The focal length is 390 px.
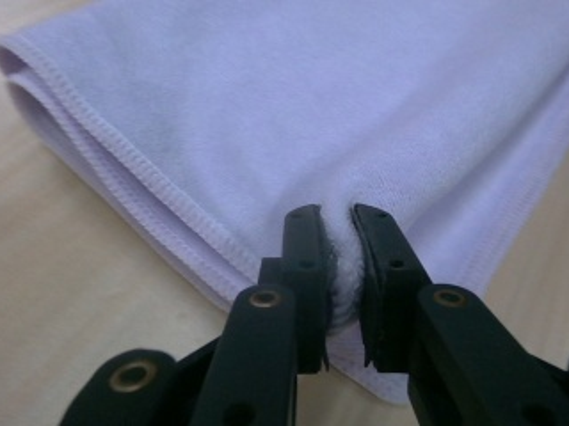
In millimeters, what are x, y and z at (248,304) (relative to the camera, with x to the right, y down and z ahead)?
(-6, 16, 69)

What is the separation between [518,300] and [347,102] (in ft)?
0.356

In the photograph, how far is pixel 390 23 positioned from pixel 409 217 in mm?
125

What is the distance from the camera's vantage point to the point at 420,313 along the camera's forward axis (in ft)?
0.224

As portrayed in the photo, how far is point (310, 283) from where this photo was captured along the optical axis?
7.7 centimetres

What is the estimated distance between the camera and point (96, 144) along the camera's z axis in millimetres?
122

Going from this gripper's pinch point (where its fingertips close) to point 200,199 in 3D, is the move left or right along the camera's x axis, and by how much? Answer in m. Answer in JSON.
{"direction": "left", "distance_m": 0.041}

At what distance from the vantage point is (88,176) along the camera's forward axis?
0.148 m

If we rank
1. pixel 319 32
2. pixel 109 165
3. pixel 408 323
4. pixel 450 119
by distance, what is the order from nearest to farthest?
pixel 408 323, pixel 109 165, pixel 450 119, pixel 319 32

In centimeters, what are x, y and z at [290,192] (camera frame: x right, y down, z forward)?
(0.2, -0.7, 13.6)

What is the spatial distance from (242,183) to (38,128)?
0.080m

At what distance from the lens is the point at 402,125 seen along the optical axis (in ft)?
0.496

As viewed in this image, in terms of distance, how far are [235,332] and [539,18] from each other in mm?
240

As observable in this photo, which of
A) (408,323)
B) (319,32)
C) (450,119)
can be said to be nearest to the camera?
(408,323)

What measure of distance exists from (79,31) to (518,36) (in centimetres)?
20.2

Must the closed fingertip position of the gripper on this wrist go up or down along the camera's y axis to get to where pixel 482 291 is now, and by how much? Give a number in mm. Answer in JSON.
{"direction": "down", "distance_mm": 23}

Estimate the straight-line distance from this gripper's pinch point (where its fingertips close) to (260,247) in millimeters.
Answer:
22

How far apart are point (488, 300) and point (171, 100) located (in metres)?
0.145

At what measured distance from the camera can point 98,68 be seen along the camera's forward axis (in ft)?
0.439

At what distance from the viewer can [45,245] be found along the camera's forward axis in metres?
0.138

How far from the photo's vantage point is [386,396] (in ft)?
0.373

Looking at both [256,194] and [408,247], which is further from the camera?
[256,194]

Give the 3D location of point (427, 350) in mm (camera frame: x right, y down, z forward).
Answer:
(24, 23, 64)

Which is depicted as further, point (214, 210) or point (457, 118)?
point (457, 118)

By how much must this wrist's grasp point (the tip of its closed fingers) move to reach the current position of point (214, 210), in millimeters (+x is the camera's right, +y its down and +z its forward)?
(-36, -8, 11)

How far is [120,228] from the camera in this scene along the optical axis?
14.5cm

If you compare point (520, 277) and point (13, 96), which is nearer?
point (13, 96)
